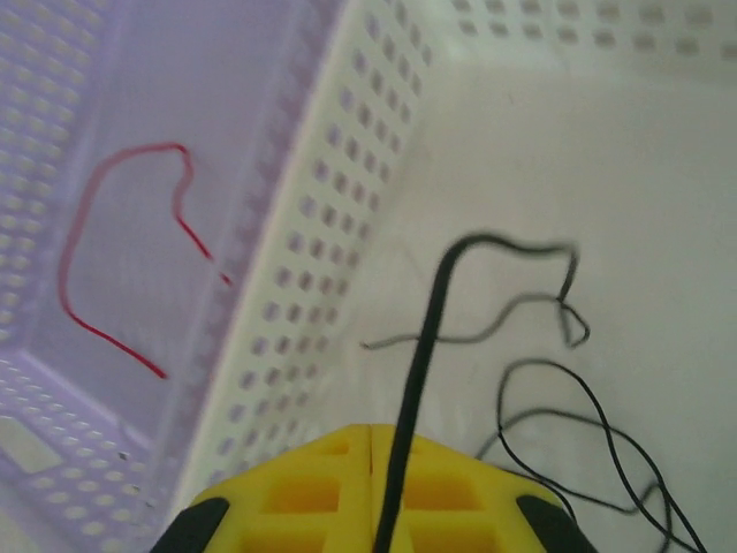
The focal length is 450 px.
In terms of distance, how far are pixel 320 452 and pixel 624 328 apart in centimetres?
15.8

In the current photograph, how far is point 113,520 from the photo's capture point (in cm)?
22.4

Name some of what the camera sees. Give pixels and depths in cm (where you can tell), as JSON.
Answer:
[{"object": "black strands", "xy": [576, 403]}, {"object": "black cable", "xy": [432, 311]}, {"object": "white basket", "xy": [334, 229], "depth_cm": 20.2}]

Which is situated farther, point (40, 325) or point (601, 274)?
point (40, 325)

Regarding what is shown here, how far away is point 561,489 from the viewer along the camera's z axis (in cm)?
18.9

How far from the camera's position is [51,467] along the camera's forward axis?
0.814ft

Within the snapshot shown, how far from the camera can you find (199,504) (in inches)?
2.49

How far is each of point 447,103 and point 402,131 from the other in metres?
0.029

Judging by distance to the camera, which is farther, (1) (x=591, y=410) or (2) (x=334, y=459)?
(1) (x=591, y=410)

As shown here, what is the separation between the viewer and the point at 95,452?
27.1 centimetres

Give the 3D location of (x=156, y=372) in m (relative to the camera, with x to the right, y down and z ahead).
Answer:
(-0.136, 0.062, 0.296)

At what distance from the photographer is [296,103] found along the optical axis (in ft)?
0.615

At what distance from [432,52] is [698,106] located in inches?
4.52

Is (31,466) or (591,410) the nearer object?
(591,410)

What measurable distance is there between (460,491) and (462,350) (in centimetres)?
14.6

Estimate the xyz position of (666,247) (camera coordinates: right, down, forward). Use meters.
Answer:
(0.123, -0.013, 0.182)

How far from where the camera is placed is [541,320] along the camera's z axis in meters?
0.200

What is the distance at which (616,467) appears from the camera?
180 mm
